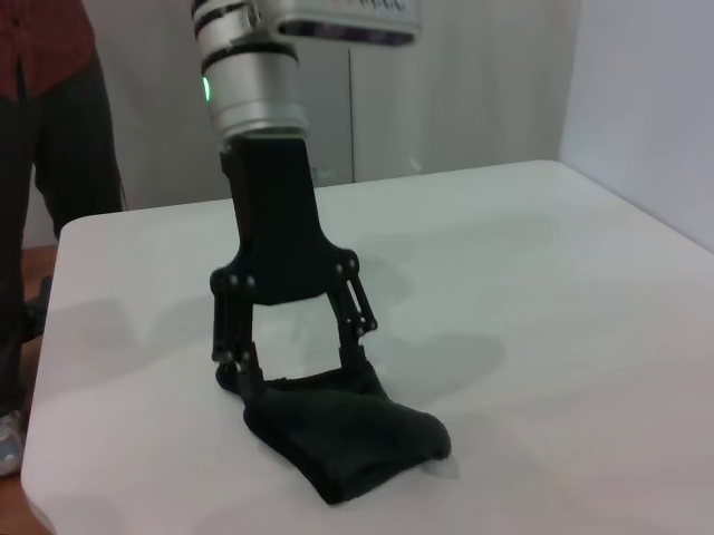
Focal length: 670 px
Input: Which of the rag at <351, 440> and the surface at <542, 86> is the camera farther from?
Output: surface at <542, 86>
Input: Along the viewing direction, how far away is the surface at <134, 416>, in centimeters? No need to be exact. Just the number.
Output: 45
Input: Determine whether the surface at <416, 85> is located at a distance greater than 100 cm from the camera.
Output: yes
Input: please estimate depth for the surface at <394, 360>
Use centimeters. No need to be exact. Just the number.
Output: 50
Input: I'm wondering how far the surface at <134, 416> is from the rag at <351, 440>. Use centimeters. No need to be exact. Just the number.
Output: 15
